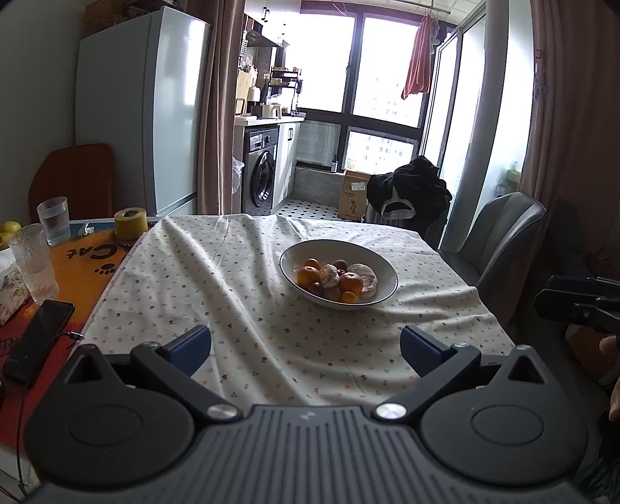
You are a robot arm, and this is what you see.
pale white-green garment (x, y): can't see any pale white-green garment
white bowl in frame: 1
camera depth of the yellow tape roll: 22 inches
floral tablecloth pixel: x=233, y=278
